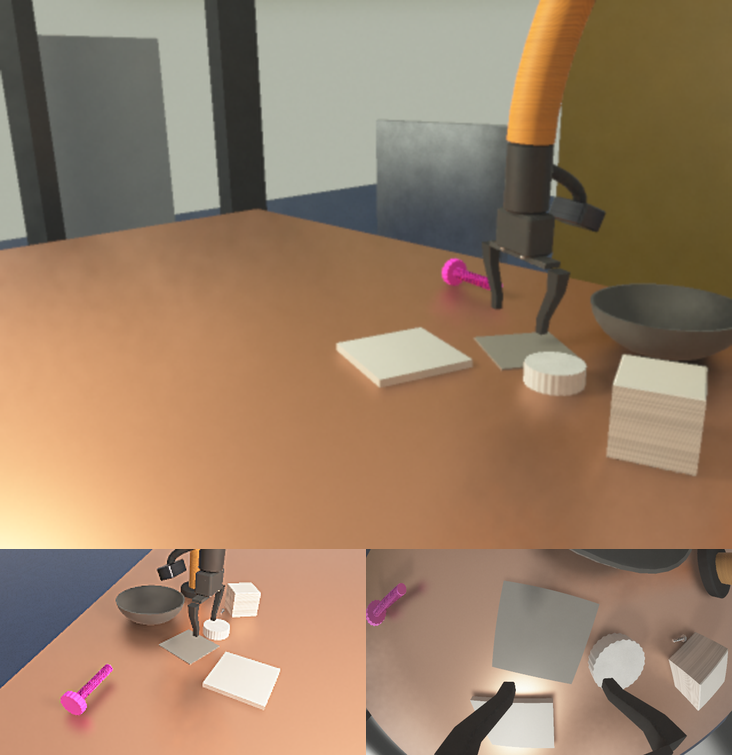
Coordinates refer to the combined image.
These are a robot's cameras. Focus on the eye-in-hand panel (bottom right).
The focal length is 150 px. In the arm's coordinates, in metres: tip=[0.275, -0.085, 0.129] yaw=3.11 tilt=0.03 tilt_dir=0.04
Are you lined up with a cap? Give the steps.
Cap: at (617, 660)
Spot straight below the gripper: (557, 660)
Error right in the image: about 0.055 m
Error up in the image: about 0.008 m
Image right, in the arm's axes = (cos(yaw), sin(yaw)) = (cos(3.11), sin(3.11)) = (-1.000, 0.032)
Image up, in the arm's axes = (-sin(yaw), cos(yaw)) = (-0.032, -1.000)
Move = error right * image right + error up * image up = 0.055 * (-1.000, 0.032) + 0.008 * (-0.032, -1.000) = (-0.055, -0.006) m
Target = tip + move = (0.275, -0.085) + (-0.055, -0.006) = (0.220, -0.091) m
Length of the move = sqrt((-0.055)^2 + (-0.006)^2) = 0.055 m
Lined up (within 0.02 m)? 0.055 >= 0.02, so no
